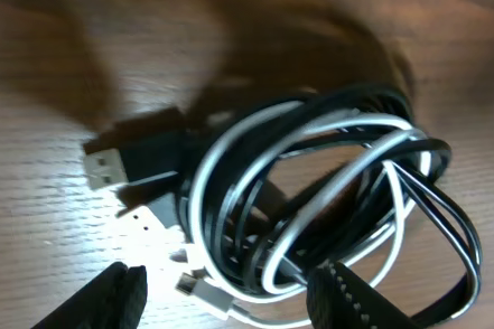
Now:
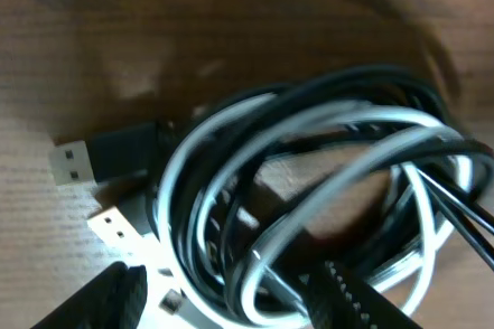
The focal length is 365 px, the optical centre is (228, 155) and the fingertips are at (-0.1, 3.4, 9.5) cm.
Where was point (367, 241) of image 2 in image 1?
[349, 219]
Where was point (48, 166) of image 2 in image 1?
[80, 171]
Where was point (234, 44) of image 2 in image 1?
[242, 62]
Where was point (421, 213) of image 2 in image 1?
[395, 195]
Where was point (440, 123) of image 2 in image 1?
[410, 125]
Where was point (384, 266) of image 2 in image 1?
[362, 239]
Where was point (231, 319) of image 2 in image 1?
[246, 293]
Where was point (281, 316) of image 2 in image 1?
[287, 286]
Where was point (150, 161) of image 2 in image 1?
[176, 164]
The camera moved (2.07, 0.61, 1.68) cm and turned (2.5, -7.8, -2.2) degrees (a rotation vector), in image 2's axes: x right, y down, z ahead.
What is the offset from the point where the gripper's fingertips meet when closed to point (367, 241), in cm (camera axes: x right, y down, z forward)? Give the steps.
Same point in image 1: (349, 219)
Lens distortion: small
Corrected for the turn = (349, 219) rotated by (-2.5, 7.8, 2.2) degrees = (405, 246)
Disparity in x = 405 − 367 = 38 px
Pixels from centre = 405 − 228 = 177 px
Depth = (focal length × move right − pixels from centre × move ahead) / disparity = (365 × 2.07 − 177 × 1.68) / 38 = (755.55 − 297.36) / 38 = 458.19 / 38 = 12.1 cm
Right of the camera = (x − centre x) × depth / focal length = (367 − 228) × 12.1 / 365 = 4.6 cm
Down from the camera = (y − centre y) × depth / focal length = (241 − 155) × 12.1 / 365 = 2.9 cm
From the fingertips = (right, down, depth) − fingertips = (4.6, 2.9, 12.1) − (-0.1, 3.4, 9.5) = (4.7, -0.5, 2.6) cm
Between the fingers? no
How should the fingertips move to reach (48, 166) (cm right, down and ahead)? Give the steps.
Same point in image 1: (80, 171)
Lens distortion: small
Corrected for the turn = (80, 171) rotated by (-2.5, 7.8, 2.2) degrees = (134, 181)
Disparity in x = 134 − 48 = 86 px
Pixels from centre = 134 − 228 = -94 px
Depth = (focal length × move right − pixels from centre × move ahead) / disparity = (365 × 2.07 − (-94) × 1.68) / 86 = (755.55 − (-157.92)) / 86 = 913.47 / 86 = 10.6 cm
Right of the camera = (x − centre x) × depth / focal length = (48 − 228) × 10.6 / 365 = -5.2 cm
Down from the camera = (y − centre y) × depth / focal length = (166 − 155) × 10.6 / 365 = 0.3 cm
From the fingertips = (right, down, depth) − fingertips = (-5.2, 0.3, 10.6) − (-0.1, 3.4, 9.5) = (-5.1, -3.1, 1.1) cm
Between the fingers? no
